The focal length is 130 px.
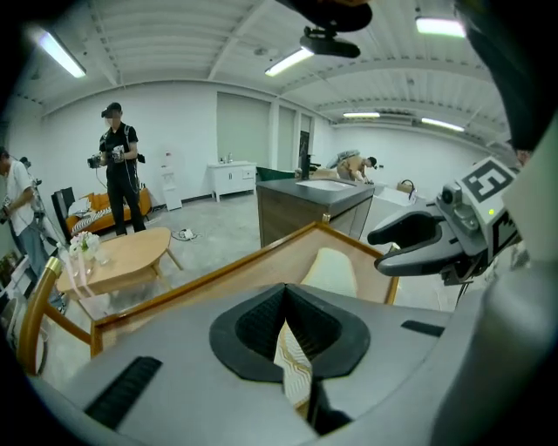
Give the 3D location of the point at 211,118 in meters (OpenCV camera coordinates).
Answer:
(-1.499, -2.151, 2.154)

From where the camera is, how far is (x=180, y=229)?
5.189 ft

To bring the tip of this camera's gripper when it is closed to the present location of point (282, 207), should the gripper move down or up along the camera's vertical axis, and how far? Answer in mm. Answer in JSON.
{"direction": "up", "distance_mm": 117}

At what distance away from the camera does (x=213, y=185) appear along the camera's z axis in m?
2.593

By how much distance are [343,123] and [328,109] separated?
1.143 m

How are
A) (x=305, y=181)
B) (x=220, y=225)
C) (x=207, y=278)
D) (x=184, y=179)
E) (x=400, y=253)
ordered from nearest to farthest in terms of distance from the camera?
(x=400, y=253), (x=207, y=278), (x=305, y=181), (x=220, y=225), (x=184, y=179)

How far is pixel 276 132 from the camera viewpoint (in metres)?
3.222

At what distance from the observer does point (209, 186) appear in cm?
271.9

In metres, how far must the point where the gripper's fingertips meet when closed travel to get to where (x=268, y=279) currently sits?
0.169

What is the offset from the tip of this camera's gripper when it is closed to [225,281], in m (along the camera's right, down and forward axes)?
(-0.124, 0.070, 0.130)

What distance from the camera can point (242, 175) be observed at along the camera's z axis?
2.738 metres

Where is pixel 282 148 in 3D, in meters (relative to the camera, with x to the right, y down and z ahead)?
(-0.001, -2.211, 3.710)

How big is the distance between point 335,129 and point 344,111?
1031 millimetres

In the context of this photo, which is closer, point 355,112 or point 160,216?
point 160,216

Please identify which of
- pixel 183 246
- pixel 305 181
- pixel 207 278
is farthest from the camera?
pixel 183 246

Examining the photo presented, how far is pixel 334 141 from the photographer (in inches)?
180.85

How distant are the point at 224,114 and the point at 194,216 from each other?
7.693 ft

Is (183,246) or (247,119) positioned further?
(247,119)

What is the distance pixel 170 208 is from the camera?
2122 millimetres

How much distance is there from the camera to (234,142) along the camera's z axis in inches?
108.76

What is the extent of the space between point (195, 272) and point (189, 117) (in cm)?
286.8

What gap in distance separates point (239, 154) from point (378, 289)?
3497 millimetres

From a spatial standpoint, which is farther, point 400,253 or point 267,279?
point 267,279

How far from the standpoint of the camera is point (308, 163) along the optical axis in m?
0.866

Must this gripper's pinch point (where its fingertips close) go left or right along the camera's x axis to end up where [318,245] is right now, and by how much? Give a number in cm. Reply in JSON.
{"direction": "right", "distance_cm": 9.3}

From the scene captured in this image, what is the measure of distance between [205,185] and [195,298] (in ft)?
10.031

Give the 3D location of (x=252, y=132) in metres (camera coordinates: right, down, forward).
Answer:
(-0.774, -2.245, 2.937)
